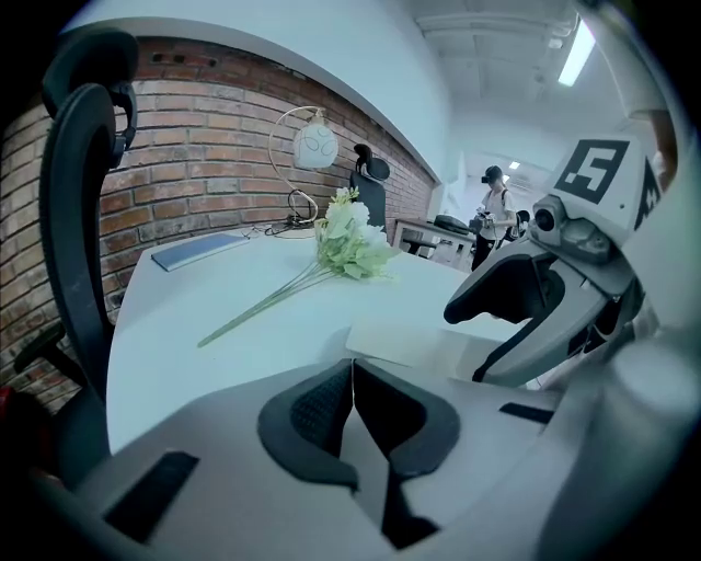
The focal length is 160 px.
Which is more close to camera, the spot at pixel column 415, row 134 or the spot at pixel column 250, row 301? spot at pixel column 250, row 301
Estimate, in the real 3D scene, the distance from the spot at pixel column 446, row 173 to the spot at pixel column 310, row 175. Report lengths in mm. 2730
Please tell me the depth of the spot at pixel column 428, row 222 as seen from the camera. Report lengths in mm. 1922
I'm wondering how far the spot at pixel column 250, row 301 is from the spot at pixel column 415, row 134. Report lengths in mm. 1736
Work out how far the spot at pixel column 310, row 175 is from the camera's viewpoint. Report lengths in mm. 720
Depth difference? the spot at pixel column 446, row 173 vs. the spot at pixel column 344, row 341. Report lengths in mm. 2162
